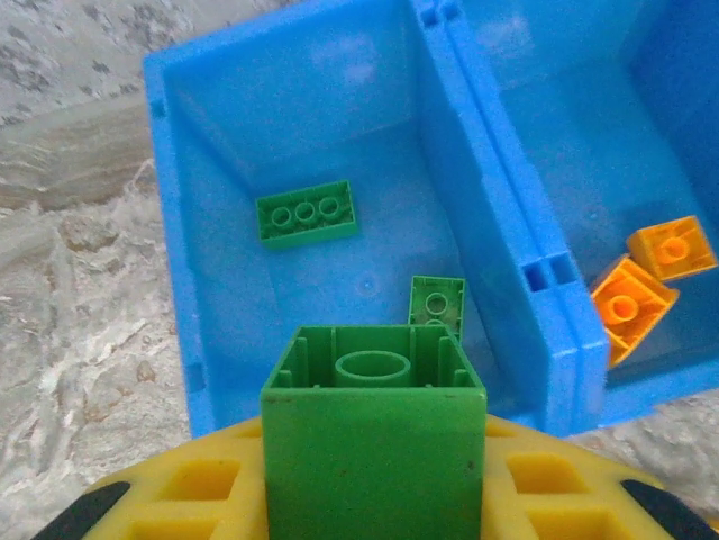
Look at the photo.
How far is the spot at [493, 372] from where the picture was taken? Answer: 26.3 cm.
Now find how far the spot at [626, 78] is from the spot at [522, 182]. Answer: 19.5 cm.
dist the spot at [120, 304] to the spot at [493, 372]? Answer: 26.3 cm.
